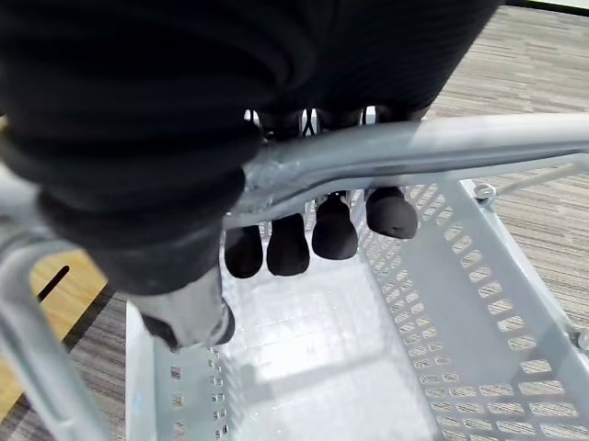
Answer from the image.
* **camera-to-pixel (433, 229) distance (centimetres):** 24.2
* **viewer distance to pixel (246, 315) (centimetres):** 35.2
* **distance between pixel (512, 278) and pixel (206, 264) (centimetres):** 20.5
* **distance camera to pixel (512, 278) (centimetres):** 18.3
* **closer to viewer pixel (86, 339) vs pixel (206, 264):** pixel (206, 264)
